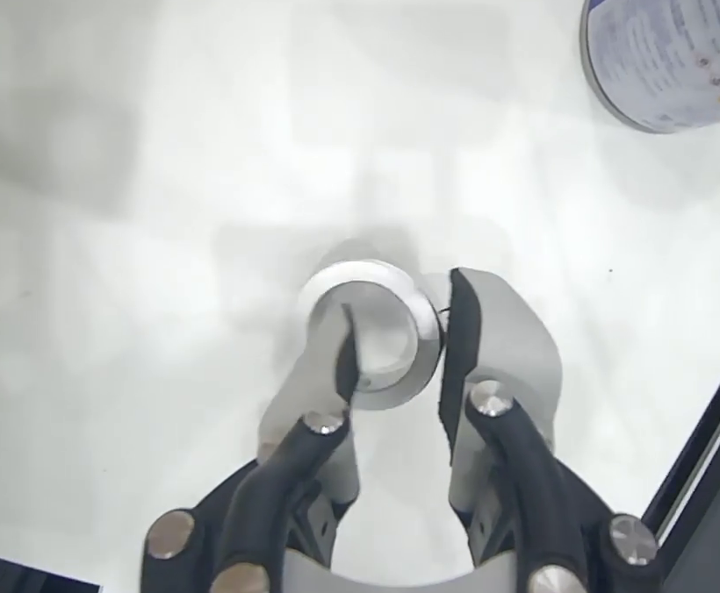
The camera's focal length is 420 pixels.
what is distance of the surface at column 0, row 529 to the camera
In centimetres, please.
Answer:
17.2 centimetres
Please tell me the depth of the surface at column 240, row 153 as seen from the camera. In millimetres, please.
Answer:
142 millimetres
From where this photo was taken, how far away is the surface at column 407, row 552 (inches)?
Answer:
7.2 inches
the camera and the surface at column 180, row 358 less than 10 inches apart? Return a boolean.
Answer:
true
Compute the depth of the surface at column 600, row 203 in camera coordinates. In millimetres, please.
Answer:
146 millimetres
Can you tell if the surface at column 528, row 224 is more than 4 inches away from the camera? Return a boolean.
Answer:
true
